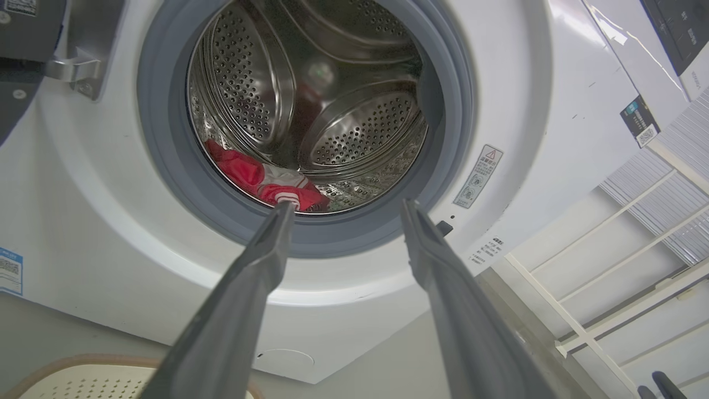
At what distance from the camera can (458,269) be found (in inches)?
2.79

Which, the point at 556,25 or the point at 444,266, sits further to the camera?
the point at 556,25

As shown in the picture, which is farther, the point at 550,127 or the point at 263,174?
the point at 263,174

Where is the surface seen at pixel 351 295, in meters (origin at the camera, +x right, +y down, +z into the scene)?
(-0.004, 0.155, 0.414)

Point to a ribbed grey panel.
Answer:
[676,221]

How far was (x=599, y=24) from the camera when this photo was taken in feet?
0.760

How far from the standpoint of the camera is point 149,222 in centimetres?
33.2

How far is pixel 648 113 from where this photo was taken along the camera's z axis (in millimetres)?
278

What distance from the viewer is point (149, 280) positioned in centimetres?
35.9

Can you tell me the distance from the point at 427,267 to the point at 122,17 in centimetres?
30.7

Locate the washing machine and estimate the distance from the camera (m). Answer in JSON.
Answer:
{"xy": [83, 221], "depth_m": 0.301}

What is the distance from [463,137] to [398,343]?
76.3 cm

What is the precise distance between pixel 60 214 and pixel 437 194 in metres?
0.441

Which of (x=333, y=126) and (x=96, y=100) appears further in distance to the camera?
(x=333, y=126)

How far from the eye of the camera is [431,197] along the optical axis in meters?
0.336

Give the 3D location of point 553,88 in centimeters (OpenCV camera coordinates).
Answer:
(19.1, -10.1, 25.4)

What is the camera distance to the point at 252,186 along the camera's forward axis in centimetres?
43.4

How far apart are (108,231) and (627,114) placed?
0.598m

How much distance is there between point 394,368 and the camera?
30.15 inches
